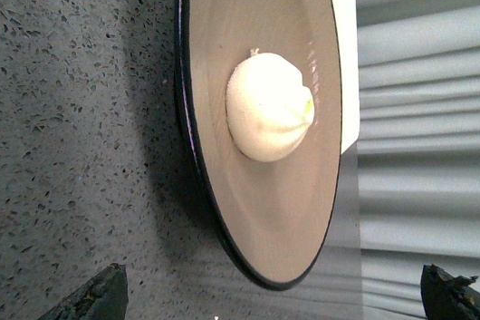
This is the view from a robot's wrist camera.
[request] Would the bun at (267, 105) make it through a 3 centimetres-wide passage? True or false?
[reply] false
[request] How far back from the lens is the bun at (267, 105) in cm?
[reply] 17.4 centimetres
